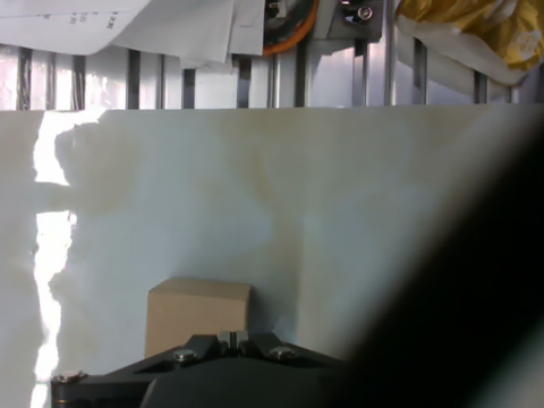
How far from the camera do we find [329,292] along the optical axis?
355mm

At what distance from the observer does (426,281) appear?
353 millimetres

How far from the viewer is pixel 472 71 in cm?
35.6

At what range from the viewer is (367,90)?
35.8 cm

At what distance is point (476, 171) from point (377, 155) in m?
0.07

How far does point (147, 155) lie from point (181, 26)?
91 mm

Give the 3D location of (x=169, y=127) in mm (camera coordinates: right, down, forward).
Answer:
(-73, -54, 360)

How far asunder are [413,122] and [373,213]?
0.220ft

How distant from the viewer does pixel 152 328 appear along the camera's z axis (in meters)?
0.30

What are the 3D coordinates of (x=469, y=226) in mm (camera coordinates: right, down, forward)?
(132, 15, 353)

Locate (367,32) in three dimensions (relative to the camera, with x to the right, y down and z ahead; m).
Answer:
(0.064, -0.115, 0.347)

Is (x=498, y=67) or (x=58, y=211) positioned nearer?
(x=498, y=67)

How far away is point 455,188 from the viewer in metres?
0.35

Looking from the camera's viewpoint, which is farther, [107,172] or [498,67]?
[107,172]

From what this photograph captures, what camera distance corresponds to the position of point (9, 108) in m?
0.36

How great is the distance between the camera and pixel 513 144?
13.89 inches

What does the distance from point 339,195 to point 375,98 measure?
0.236 feet

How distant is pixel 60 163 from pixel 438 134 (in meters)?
0.27

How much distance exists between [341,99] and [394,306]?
0.15 metres

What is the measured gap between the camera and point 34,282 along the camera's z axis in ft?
1.19
